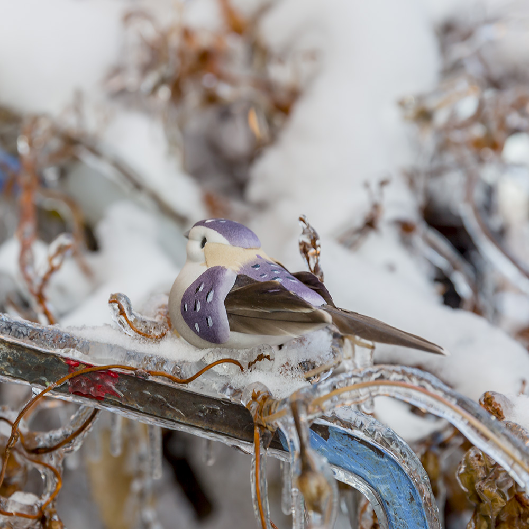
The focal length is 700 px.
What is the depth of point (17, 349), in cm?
28.0
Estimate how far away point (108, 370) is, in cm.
28.0
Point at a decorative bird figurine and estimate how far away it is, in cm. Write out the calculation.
Location: (257, 297)
Edge pixels: (179, 273), (444, 352)
Size in pixels = √((444 − 179)² + (352 − 273)²) = 277 px
True size ≈ 11.0 cm
Distance = focal length × true size ÷ size in pixels = 700 × 11.0 ÷ 277 = 27.8 cm
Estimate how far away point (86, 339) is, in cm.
28.5
